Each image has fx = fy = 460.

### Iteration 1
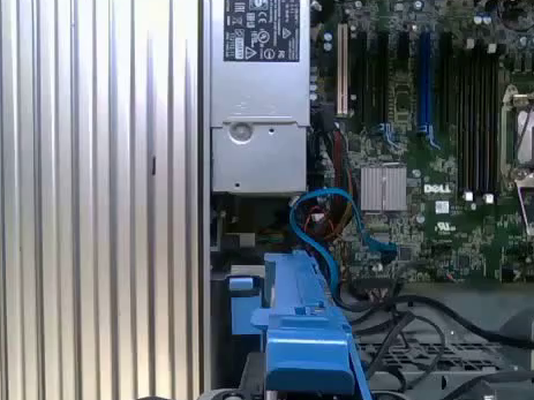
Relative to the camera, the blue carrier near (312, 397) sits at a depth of eleven centimetres.
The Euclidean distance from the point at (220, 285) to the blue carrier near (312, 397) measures twenty-one centimetres.
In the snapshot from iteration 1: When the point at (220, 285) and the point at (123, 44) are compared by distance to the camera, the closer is the point at (220, 285).

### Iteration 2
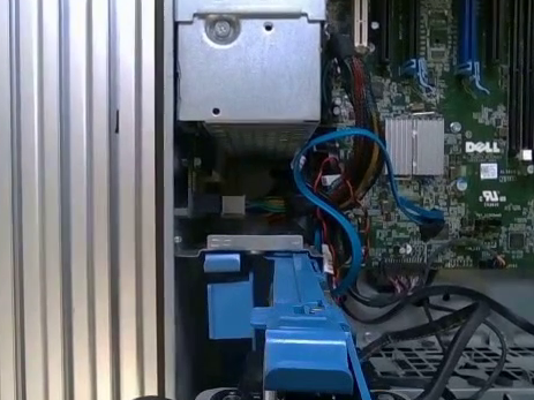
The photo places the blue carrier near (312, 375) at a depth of ten centimetres.
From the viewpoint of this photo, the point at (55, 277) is thirty-four centimetres away.
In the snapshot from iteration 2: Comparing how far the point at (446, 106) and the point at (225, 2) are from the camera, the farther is the point at (446, 106).
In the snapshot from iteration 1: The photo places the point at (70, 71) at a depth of forty-five centimetres.
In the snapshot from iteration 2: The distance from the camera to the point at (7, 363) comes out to thirty-four centimetres.
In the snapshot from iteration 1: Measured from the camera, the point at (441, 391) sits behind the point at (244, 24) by six centimetres.
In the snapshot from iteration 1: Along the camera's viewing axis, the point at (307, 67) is thirty centimetres out.
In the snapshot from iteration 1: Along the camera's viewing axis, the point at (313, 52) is forty-five centimetres out.
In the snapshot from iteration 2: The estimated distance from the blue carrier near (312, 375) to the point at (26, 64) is thirty-five centimetres.
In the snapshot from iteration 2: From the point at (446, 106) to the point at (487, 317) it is seventeen centimetres.
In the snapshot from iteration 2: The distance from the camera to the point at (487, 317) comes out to thirty-five centimetres.
